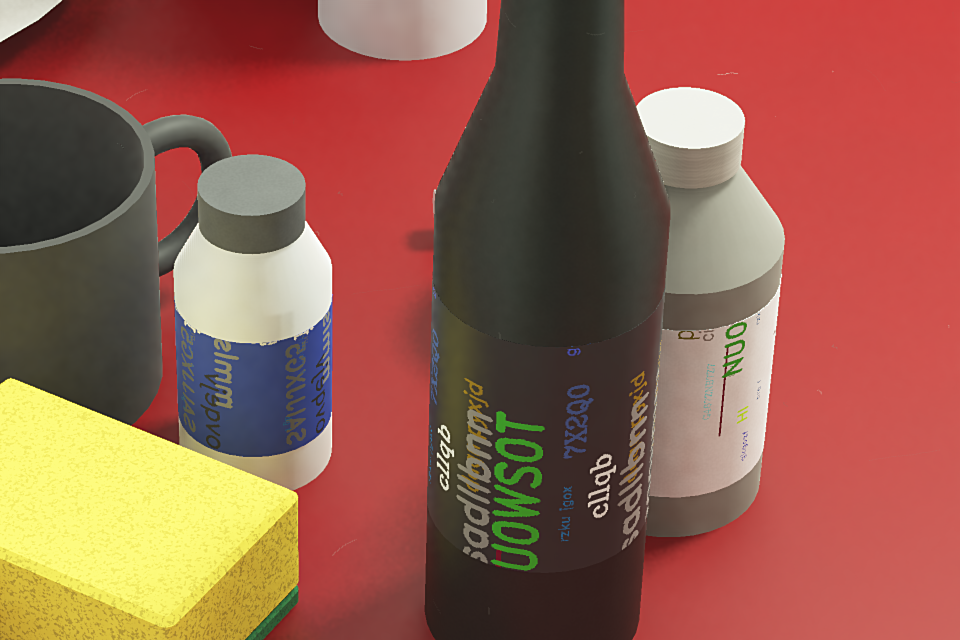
Q: Compute the depth of the mug seen at (99,271) in camera coordinates.
A: 92.8 cm.
Q: What depth does the camera see point (173,135) at?
A: 97.9 cm.
Q: How far back from the lens is point (511,558)?
A: 86.1 cm.
Q: Estimate the distance between the camera and point (403,472).
A: 95.8 cm.
Q: Using depth, how far is point (403,472) from point (173,135)?
A: 12.3 cm.
Q: farther from camera: point (747,125) or the bottle seen at (255,325)?
A: Point (747,125).
Q: What is the depth value of point (313,208)?
A: 106.4 cm.
